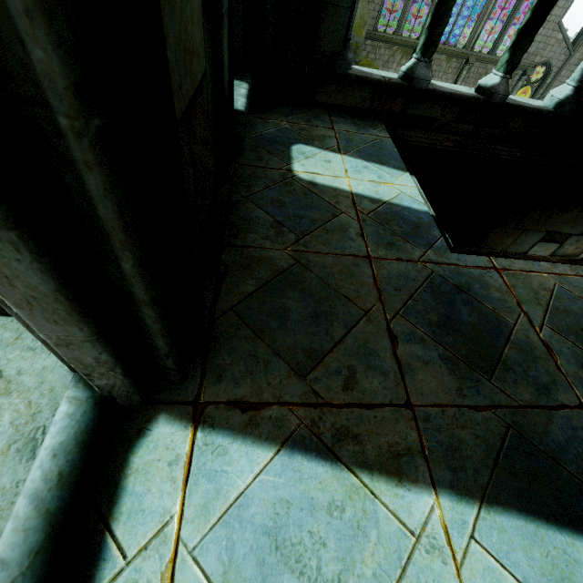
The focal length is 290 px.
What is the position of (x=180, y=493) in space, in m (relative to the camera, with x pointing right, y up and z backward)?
(-0.38, -0.70, -1.00)

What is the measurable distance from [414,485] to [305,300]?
0.94 metres

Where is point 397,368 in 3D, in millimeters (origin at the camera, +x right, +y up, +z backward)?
(523, -379, -1437)

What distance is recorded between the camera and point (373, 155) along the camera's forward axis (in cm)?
283

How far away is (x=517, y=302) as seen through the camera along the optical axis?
1.86 metres

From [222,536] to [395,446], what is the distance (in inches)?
28.4

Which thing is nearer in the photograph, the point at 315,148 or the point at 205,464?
the point at 205,464

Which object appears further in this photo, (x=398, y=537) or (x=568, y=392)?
(x=568, y=392)

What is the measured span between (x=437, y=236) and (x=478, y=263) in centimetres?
34

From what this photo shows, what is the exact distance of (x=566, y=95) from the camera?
134 inches

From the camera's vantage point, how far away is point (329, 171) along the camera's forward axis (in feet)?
8.22

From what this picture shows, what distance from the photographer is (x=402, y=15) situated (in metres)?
23.2

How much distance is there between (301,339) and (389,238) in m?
1.08

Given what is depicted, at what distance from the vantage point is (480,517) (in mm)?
1101

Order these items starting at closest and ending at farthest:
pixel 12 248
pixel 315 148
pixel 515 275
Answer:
pixel 12 248
pixel 515 275
pixel 315 148

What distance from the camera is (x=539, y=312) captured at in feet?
6.03

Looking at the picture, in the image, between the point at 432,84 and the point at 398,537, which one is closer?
the point at 398,537

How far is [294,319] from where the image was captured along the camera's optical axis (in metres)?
1.52

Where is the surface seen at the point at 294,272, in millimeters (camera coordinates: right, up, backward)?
(19, 110, -1721)

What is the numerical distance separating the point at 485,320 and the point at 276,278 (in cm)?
126

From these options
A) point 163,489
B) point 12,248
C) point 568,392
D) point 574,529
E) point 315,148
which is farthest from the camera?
point 315,148

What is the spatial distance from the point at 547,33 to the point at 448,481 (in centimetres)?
3830

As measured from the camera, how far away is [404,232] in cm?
214
